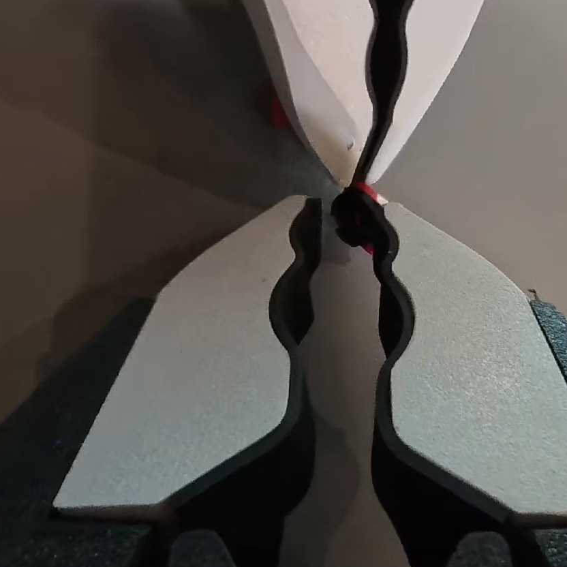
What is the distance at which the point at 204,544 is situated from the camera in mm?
62

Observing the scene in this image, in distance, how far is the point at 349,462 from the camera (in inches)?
5.73

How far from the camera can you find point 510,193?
18.8 centimetres

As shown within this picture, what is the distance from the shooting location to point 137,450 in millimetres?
73

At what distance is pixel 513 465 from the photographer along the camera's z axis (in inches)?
2.62

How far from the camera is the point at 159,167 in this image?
14.7cm
